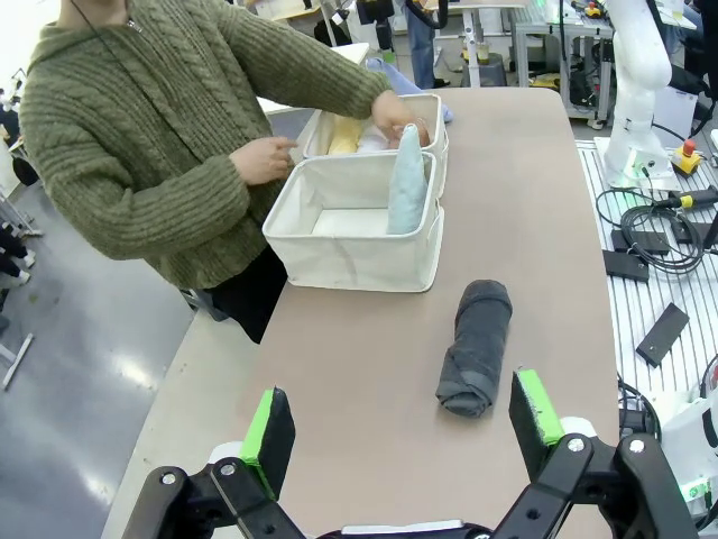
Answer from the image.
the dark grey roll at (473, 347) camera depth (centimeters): 53
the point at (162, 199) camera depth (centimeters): 56
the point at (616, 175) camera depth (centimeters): 94
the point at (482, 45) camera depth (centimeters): 250
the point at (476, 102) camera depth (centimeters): 105
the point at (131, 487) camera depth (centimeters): 146
